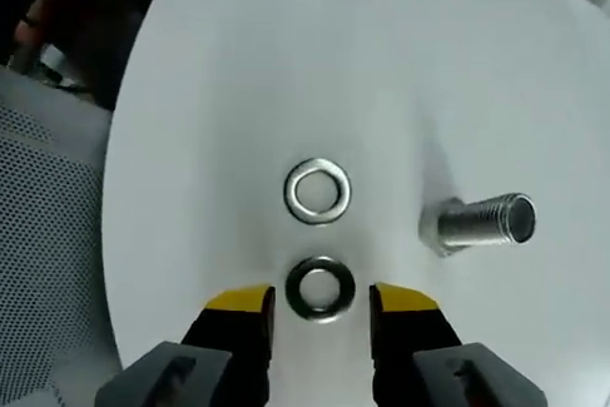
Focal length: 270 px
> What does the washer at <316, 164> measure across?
1.4 inches.
